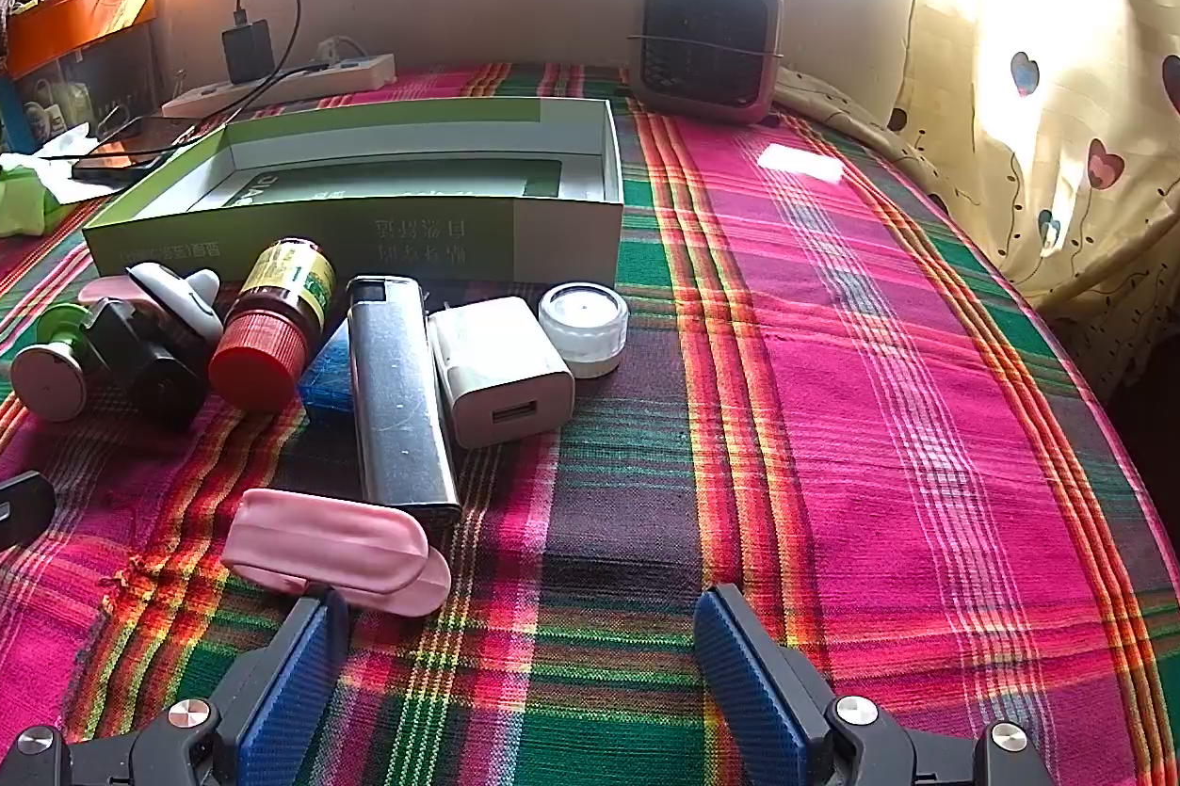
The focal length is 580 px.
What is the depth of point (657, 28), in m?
0.351
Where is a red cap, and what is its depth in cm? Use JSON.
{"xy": [261, 356], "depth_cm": 15.0}
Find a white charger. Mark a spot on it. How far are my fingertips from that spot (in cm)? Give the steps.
Where the fingertips would meet: at (520, 606), depth: about 12.9 cm
White charger: at (507, 386), depth: about 14.6 cm
Forward = object depth - fingertip depth = 14.6 - 12.9 = 1.7 cm
Right of the fingertips: about -0.3 cm
Down from the fingertips: about -5.2 cm
Total distance = sqrt(forward^2 + right^2 + down^2) = sqrt(1.7^2 + (-0.3)^2 + (-5.2)^2) = 5.5 cm
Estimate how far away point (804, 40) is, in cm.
45.5
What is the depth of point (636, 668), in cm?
11.5
